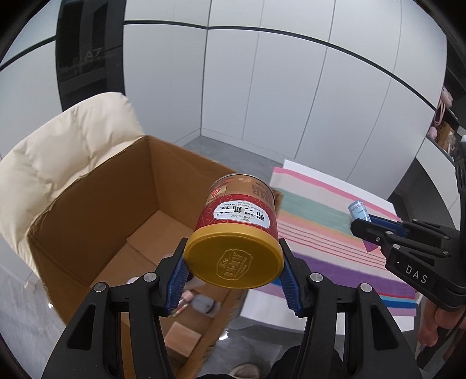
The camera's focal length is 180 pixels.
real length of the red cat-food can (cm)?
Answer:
7.6cm
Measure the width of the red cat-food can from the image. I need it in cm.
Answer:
4.9cm
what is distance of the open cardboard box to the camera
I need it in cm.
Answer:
25.3cm
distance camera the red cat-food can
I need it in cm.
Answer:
8.2cm
